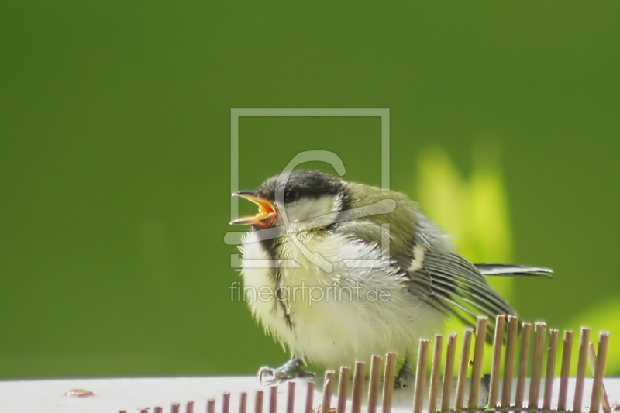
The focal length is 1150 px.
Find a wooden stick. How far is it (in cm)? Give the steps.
Position in the image: (477, 363)
Edges: (472, 408), (483, 317)
Apparent size = √((483 - 472)² + (408 - 317)²) = 92 px
Real size ≈ 2.6 cm
Depth = focal length · real size / apparent size = 1150 · 2.6 / 92 = 32.5 cm
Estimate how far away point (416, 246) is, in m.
0.44
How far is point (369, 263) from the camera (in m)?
0.41
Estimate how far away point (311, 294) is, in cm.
39.8
